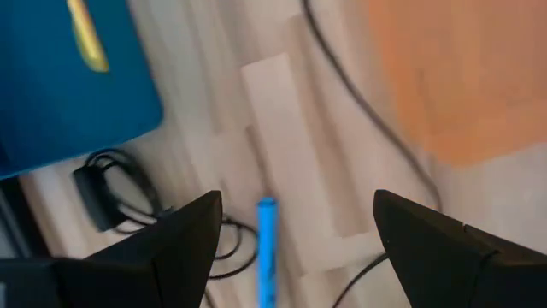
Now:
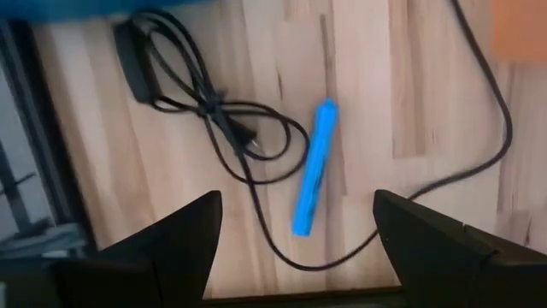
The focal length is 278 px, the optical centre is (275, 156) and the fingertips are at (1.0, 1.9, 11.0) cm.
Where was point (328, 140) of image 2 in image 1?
[273, 234]
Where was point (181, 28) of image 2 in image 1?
[131, 159]
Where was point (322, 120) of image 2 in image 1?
[265, 214]
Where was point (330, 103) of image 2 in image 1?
[267, 202]
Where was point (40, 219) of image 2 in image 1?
out of view
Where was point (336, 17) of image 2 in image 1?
[260, 123]
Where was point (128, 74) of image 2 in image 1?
[90, 210]
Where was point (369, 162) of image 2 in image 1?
[318, 243]
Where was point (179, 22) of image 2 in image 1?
[129, 154]
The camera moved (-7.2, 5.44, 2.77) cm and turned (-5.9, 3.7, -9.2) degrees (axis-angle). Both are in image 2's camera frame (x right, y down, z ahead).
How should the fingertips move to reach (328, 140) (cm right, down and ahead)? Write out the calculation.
In image 1: (273, 234)
Lens distortion: small
Without the rotation = (273, 234) rotated by (5.9, -3.7, 9.2) degrees = (245, 202)
Disparity in x = 245 - 328 = -83 px
Pixels from centre = 245 - 275 = -30 px
Depth = (focal length × move right - pixels from centre × move ahead) / disparity = (278 × (-7.2) - (-30) × 2.77) / (-83) = (-2001.6 - (-83.1)) / (-83) = -1918.5 / (-83) = 23.1 cm
Right of the camera = (x - centre x) × depth / focal length = (328 - 275) × 23.1 / 278 = 4.4 cm
Down from the camera = (y - centre y) × depth / focal length = (140 - 156) × 23.1 / 278 = -1.3 cm
From the fingertips = (right, down, depth) - fingertips = (4.4, -1.3, 23.1) - (1.0, 1.9, 11.0) = (3.4, -3.2, 12.1) cm
Between the fingers? no
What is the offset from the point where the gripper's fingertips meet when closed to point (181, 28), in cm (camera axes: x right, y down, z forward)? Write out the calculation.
In image 1: (131, 159)
Lens distortion: small
Without the rotation = (131, 159) rotated by (5.9, -3.7, 9.2) degrees = (110, 104)
Disparity in y = 104 - 28 = 76 px
Pixels from centre = 104 - 156 = -52 px
Depth = (focal length × move down - pixels from centre × move ahead) / disparity = (278 × 5.44 - (-52) × 2.77) / 76 = (1512.32 - (-144.04)) / 76 = 1656.36 / 76 = 21.8 cm
Right of the camera = (x - centre x) × depth / focal length = (181 - 275) × 21.8 / 278 = -7.4 cm
Down from the camera = (y - centre y) × depth / focal length = (28 - 156) × 21.8 / 278 = -10.0 cm
From the fingertips = (right, down, depth) - fingertips = (-7.4, -10.0, 21.8) - (1.0, 1.9, 11.0) = (-8.4, -11.9, 10.8) cm
Between the fingers? no
